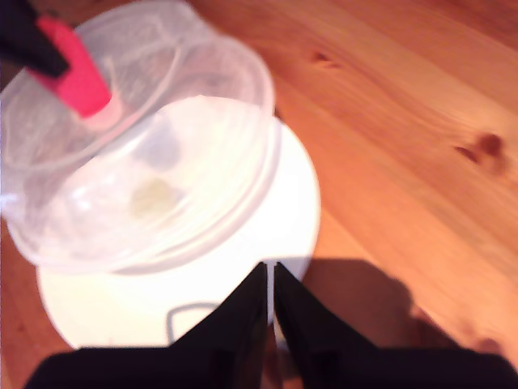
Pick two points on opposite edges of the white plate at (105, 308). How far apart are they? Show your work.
Real span ≈ 18.0 cm
Edges: (69, 344), (319, 198)
Span in the image = √((319 - 69)² + (344 - 198)²) = 290 px
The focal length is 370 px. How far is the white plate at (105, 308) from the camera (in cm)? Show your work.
Depth = focal length · real span / span in the image = 370 · 18.0 / 290 = 23.0 cm
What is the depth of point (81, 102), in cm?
19.3
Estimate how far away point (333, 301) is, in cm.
22.0
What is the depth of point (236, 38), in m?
0.347
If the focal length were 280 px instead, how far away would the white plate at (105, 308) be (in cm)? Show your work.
Depth = focal length · real span / span in the image = 280 · 18.0 / 290 = 17.4 cm
